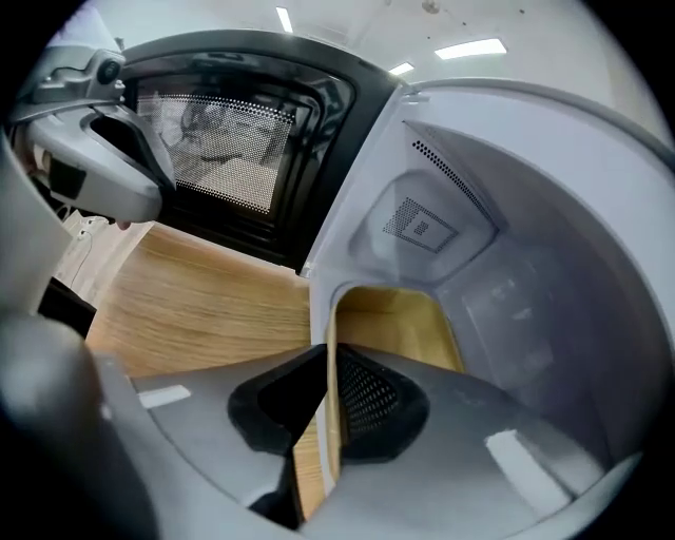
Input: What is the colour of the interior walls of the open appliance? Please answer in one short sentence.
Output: The interior walls are a pale greyish white.
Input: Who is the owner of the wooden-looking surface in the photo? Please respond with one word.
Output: Unknown
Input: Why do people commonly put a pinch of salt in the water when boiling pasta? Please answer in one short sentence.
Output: Salt is added to season the pasta as it cooks.
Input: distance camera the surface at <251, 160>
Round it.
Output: around 13 centimetres
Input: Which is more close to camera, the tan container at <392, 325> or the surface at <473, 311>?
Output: the tan container at <392, 325>
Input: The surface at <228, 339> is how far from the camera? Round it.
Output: around 14 centimetres
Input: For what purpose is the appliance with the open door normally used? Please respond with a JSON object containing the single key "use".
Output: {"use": "heating food"}
